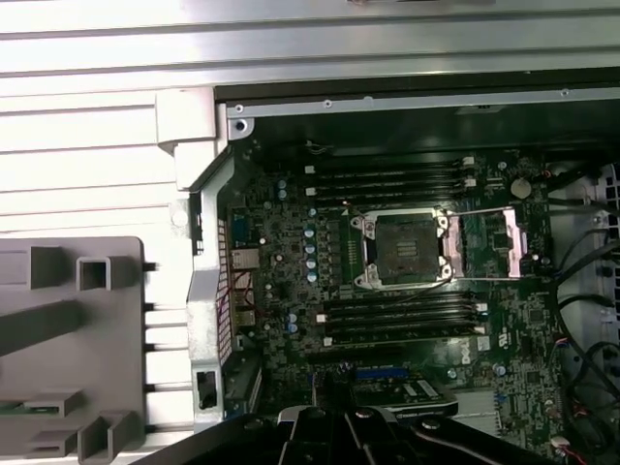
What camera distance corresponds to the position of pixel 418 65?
0.387 metres

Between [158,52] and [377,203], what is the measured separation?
0.266 m

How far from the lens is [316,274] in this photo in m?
0.359

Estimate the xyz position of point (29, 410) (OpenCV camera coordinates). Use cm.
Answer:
(-25.5, 15.8, 34.7)

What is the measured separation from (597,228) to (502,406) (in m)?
0.202

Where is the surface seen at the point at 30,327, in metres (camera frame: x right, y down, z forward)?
(-0.226, 0.073, 0.309)

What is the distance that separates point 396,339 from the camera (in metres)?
0.360

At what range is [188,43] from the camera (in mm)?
383

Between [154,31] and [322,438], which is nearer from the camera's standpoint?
[322,438]

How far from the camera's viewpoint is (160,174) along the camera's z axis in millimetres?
380

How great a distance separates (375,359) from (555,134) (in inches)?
9.99

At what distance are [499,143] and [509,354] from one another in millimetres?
200

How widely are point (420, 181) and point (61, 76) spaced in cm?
37.1

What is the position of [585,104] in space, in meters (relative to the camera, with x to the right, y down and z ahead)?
(0.166, -0.080, 0.228)

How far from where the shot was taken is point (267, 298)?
359 millimetres

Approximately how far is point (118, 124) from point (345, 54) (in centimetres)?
23.8

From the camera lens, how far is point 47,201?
37.8 cm

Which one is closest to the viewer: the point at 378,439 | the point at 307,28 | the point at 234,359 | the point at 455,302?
the point at 378,439

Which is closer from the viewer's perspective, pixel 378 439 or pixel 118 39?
pixel 378 439

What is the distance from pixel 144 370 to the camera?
0.374m

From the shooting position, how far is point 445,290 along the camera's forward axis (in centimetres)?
36.3

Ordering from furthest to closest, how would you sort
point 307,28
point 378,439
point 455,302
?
1. point 307,28
2. point 455,302
3. point 378,439

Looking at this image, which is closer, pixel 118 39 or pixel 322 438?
pixel 322 438
